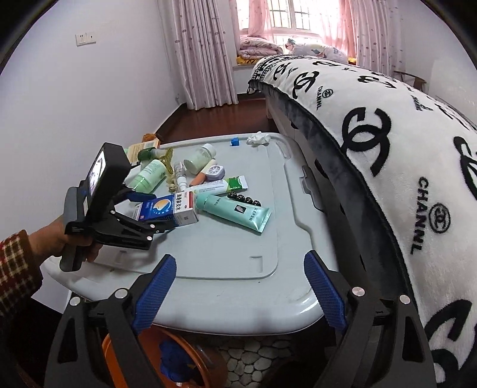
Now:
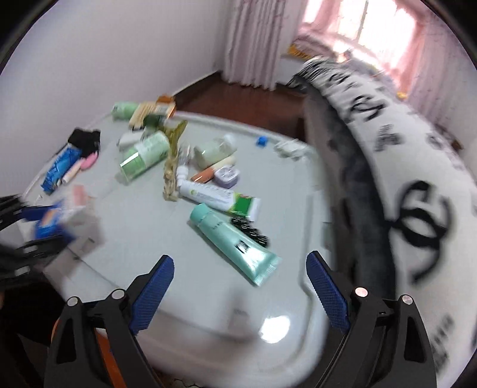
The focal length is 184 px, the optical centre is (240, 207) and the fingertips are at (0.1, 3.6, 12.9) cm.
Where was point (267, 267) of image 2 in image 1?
[264, 217]
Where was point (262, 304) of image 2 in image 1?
[270, 246]
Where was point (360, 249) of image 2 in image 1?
[333, 180]
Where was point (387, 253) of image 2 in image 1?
[349, 168]
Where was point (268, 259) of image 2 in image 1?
[263, 212]
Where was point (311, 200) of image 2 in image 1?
[285, 166]
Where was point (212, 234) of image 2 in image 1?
[215, 209]
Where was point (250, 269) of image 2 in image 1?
[251, 222]
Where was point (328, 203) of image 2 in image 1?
[300, 164]
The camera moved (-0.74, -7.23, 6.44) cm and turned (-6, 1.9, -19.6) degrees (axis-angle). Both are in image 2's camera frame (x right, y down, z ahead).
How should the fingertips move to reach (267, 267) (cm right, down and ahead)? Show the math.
Match in image 1: (264, 217)
Lens distortion: small
With the camera's turn undone = (264, 217) rotated by (6, -1.9, 19.6) degrees = (256, 204)
Disparity in y = 204 − 267 = -63 px
Pixels from centre = 204 − 207 = -3 px
Depth = (focal length × move down − pixels from centre × move ahead) ÷ disparity = (184 × (-7.23) − (-3) × 6.44) ÷ (-63) = (-1330.32 − (-19.32)) ÷ (-63) = -1311 ÷ (-63) = 20.8 cm
Right of the camera ≈ 3.3 cm
Down from the camera ≈ 7.1 cm
Offset = (right, down, depth) − fingertips = (3.3, 7.1, 20.8) − (0.1, 3.6, 12.9) = (3.2, 3.5, 7.9) cm
Is that point where the fingertips would close? no
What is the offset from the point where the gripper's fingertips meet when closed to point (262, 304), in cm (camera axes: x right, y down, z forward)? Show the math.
Match in image 1: (270, 246)
Lens distortion: too large to triangulate
Estimated depth ≈ 18.7 cm
Right of the camera ≈ 2.6 cm
Down from the camera ≈ 11.0 cm
Offset = (right, down, depth) − fingertips = (2.6, 11.0, 18.7) − (0.1, 3.6, 12.9) = (2.5, 7.4, 5.8) cm
Is that point where the fingertips would close? no
